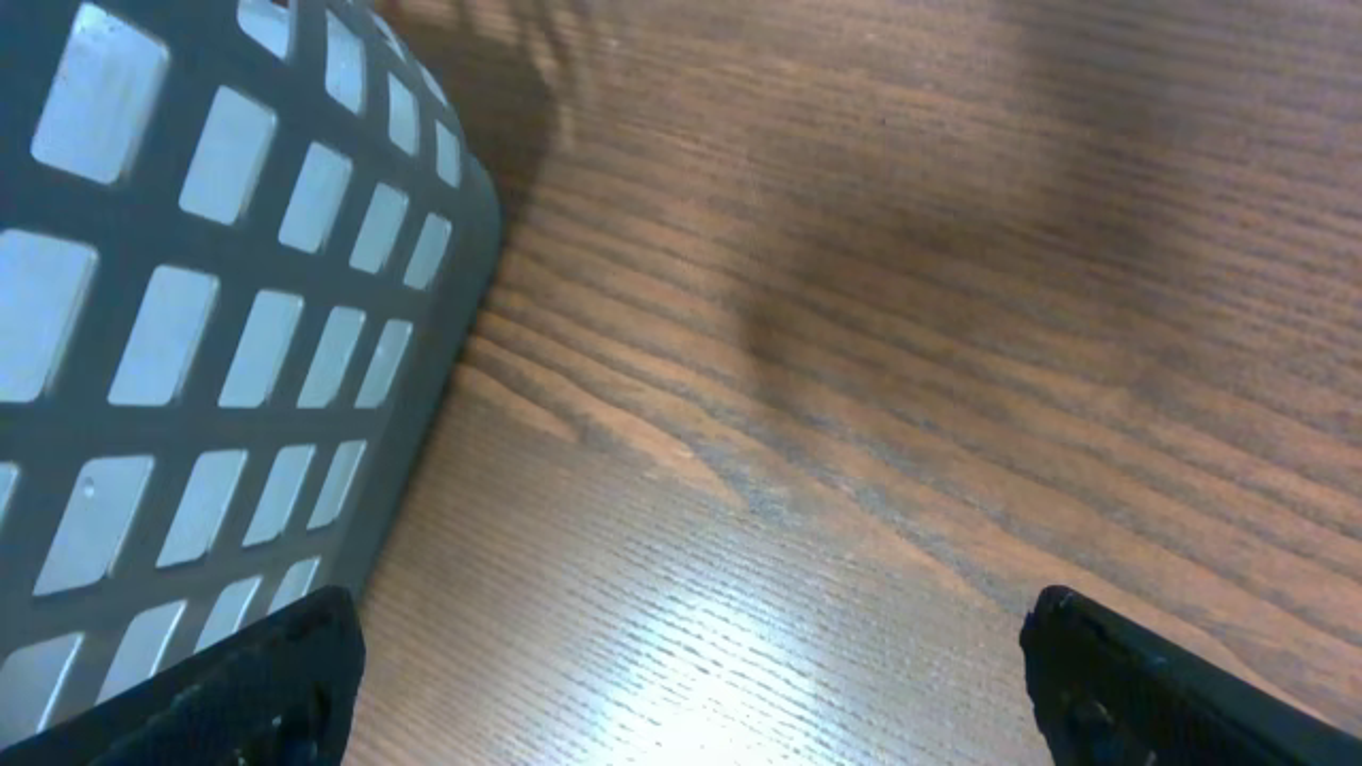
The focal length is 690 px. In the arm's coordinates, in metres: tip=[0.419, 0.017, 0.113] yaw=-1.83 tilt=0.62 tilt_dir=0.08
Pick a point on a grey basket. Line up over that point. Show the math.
Grey basket: pixel (252, 230)
Spot straight below the gripper: (768, 543)
Offset right in the picture ~ -0.081 m
Offset up in the picture ~ 0.063 m
Picture right, in the arm's axes = (cos(yaw), sin(yaw)) = (cos(-1.83), sin(-1.83)) = (-0.256, -0.967)
Picture up, in the arm's axes = (-sin(yaw), cos(yaw)) = (0.967, -0.256)
Move = offset right * picture right + offset up * picture up = -0.081 * (-0.256, -0.967) + 0.063 * (0.967, -0.256) = (0.082, 0.062) m
Target = tip + move = (0.419, 0.017) + (0.082, 0.062) = (0.501, 0.079) m
Length of the move = sqrt(0.082**2 + 0.062**2) = 0.103 m
Lined up before moving (within 0.02 m)? 0.103 >= 0.02, so no
